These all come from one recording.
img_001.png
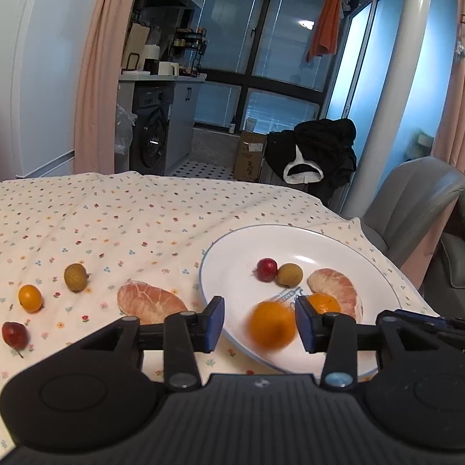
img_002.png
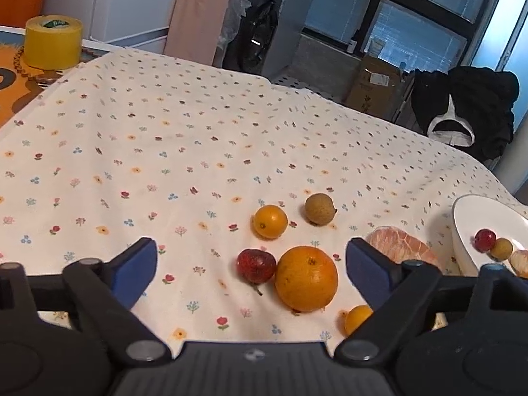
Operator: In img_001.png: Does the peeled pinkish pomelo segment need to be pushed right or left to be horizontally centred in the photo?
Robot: left
